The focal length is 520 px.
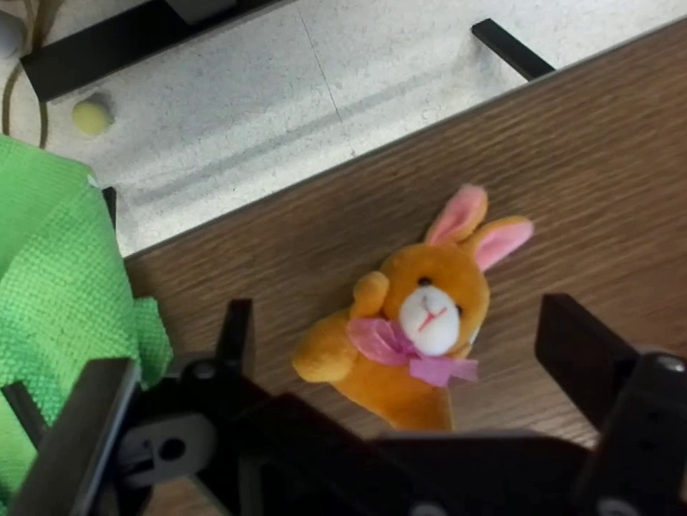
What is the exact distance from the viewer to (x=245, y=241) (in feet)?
0.63

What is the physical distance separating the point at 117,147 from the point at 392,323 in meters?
0.81

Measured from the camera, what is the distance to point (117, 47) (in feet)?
2.56

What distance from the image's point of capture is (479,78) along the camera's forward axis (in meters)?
0.85

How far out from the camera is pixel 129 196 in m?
0.86

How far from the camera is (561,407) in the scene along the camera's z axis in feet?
0.70

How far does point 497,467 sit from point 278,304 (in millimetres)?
122

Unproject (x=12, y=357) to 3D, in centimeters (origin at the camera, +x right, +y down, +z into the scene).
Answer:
(-11.2, 3.4, 17.1)

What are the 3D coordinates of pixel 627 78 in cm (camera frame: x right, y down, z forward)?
(9.6, -6.1, 18.4)

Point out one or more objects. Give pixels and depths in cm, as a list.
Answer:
- plush rabbit toy (434, 287): 15.7 cm
- sheer pink bow (379, 340): 15.4 cm

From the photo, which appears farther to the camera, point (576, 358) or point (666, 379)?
point (576, 358)

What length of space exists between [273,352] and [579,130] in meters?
0.14

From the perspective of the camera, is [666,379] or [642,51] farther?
[642,51]

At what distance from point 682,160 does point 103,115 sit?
0.82 metres

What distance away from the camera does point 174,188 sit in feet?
2.82

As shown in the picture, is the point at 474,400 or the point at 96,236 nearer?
the point at 96,236

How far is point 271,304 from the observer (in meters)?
0.20

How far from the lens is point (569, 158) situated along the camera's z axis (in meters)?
0.19
